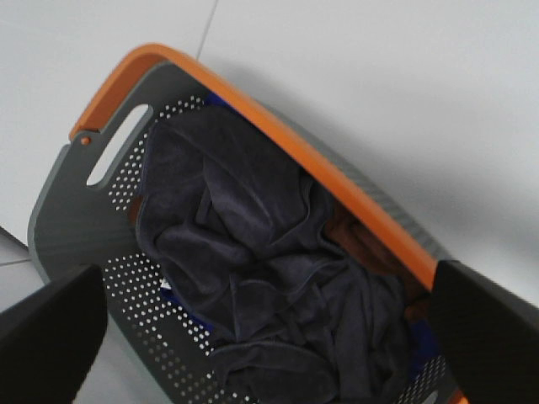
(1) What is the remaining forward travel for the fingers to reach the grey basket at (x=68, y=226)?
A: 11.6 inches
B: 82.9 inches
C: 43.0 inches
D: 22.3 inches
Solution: A
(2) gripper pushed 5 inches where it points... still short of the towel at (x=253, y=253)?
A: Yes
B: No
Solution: A
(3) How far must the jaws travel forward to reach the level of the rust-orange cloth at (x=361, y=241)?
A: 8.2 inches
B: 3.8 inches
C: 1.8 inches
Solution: A
